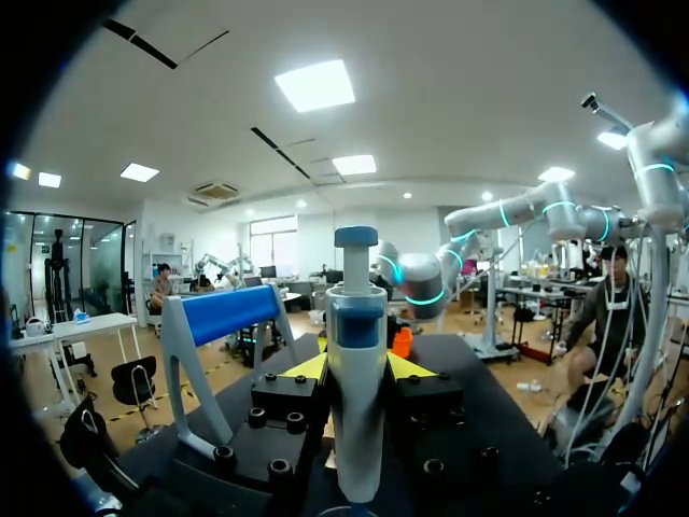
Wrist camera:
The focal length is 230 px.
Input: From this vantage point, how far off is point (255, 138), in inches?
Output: 88.4 in
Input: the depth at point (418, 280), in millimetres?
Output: 490 mm
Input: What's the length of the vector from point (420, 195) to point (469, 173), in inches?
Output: 52.8 in
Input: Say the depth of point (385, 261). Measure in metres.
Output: 0.538 m
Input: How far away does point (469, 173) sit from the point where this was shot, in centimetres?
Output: 350.2 cm
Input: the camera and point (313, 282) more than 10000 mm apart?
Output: no
